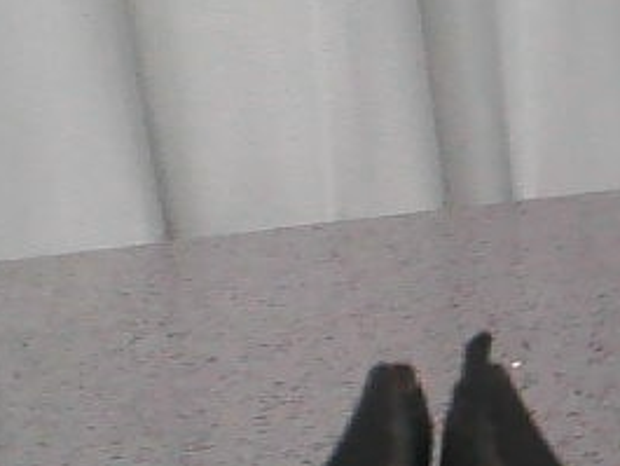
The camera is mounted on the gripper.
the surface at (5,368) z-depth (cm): 52.5
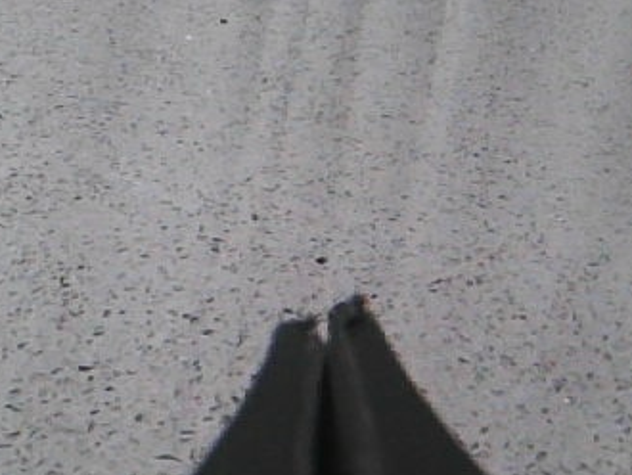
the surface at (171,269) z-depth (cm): 25.3
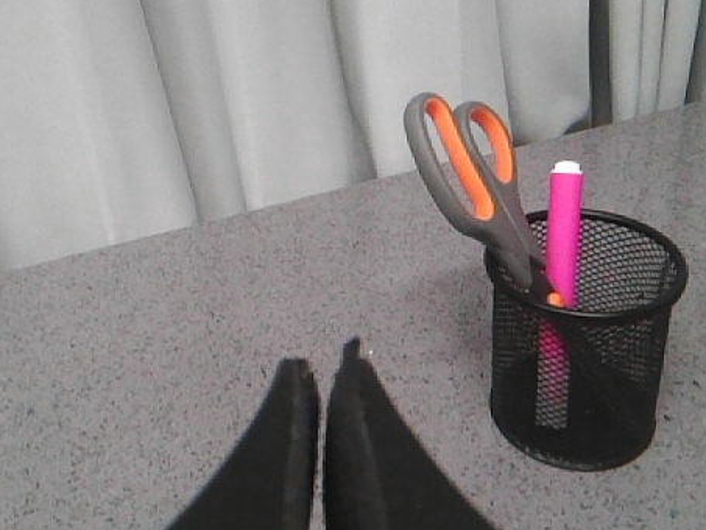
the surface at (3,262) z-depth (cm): 59.0
